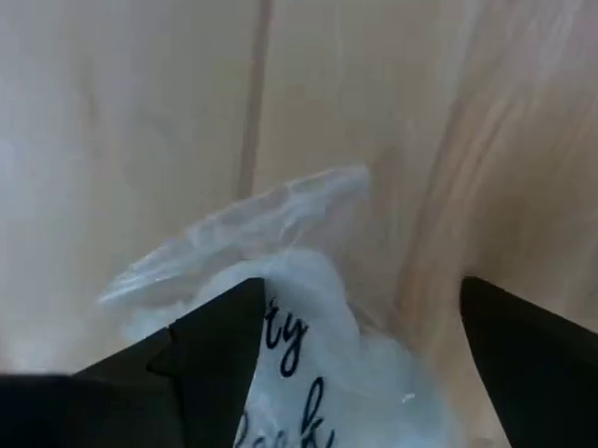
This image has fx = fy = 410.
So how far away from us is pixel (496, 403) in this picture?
It's about 8.5 centimetres away.
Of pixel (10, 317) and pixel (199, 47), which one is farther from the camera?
Pixel (10, 317).
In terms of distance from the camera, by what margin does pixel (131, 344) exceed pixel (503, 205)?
The gap is 4.9 centimetres.
